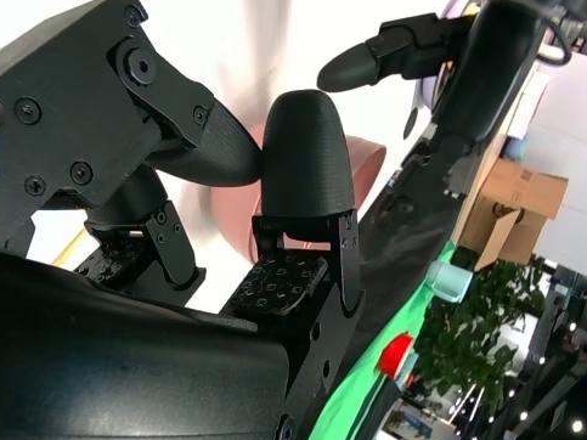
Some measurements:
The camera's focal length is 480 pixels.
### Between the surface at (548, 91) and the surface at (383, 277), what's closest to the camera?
The surface at (383, 277)

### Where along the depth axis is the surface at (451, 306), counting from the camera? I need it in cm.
Around 387 centimetres

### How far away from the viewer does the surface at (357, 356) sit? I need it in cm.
Around 94 centimetres

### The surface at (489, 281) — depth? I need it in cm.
Around 392 centimetres

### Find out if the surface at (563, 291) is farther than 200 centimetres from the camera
Yes

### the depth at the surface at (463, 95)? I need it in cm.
Around 28 centimetres

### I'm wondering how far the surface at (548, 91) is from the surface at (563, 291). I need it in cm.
Around 397 centimetres

